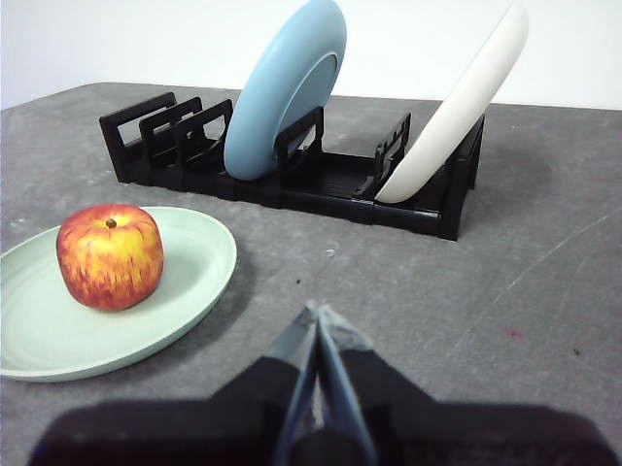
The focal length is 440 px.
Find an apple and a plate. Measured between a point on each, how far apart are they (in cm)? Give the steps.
Apple: pixel (109, 243), depth ≈ 29.2 cm
Plate: pixel (56, 340), depth ≈ 30.7 cm
Difference in the image plane ≈ 8.1 cm
Depth difference = 30.7 - 29.2 = 1.5 cm
Straight-line distance = √(difference in the image plane² + depth difference²) = √(8.1² + 1.5²) = 8.2 cm
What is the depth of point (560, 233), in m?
0.385
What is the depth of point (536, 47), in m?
0.650
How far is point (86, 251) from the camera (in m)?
0.288
